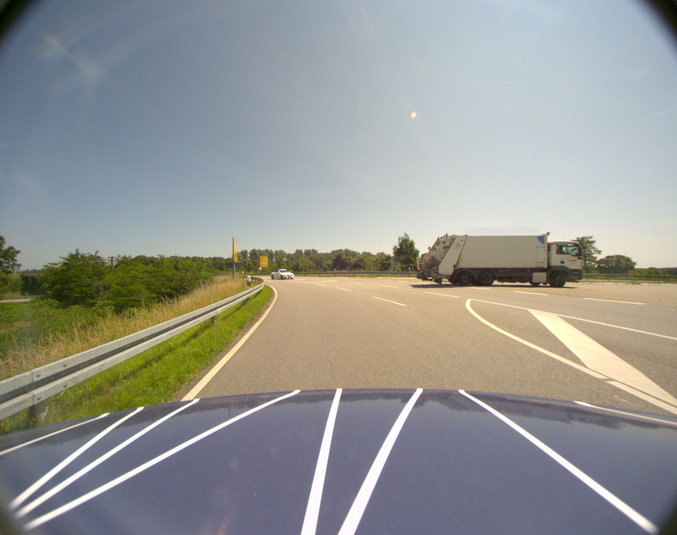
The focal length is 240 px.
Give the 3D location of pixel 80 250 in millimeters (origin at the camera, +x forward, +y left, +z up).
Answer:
(42778, 46609, 3553)

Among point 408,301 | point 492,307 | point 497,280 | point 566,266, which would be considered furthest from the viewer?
point 497,280

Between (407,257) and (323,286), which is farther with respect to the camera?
(407,257)

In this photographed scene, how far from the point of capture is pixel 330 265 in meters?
64.1

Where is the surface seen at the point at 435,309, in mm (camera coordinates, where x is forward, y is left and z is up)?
(8561, -3428, -1435)

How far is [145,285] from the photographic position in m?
19.5

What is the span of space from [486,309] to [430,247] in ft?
28.9

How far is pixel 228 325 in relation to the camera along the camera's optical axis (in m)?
6.80

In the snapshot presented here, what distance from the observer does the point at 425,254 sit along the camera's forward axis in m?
16.6

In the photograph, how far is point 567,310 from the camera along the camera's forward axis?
748cm

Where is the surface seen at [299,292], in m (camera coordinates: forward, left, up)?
(16.34, 2.76, -1.55)

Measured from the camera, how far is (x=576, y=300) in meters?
9.28

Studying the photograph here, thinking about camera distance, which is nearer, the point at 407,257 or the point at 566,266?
the point at 566,266

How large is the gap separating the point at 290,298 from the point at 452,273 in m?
11.4

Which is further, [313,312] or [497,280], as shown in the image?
[497,280]

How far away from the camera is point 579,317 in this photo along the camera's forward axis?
6593mm

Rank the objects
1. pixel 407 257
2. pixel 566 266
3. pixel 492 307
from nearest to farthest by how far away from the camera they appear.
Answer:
1. pixel 492 307
2. pixel 566 266
3. pixel 407 257

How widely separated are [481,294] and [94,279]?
57.5 metres

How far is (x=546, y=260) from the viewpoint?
15.1 m

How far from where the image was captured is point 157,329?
22.3 ft

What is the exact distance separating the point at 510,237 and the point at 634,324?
10971 millimetres

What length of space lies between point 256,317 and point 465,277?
46.0 ft

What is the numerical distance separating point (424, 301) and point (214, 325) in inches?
333
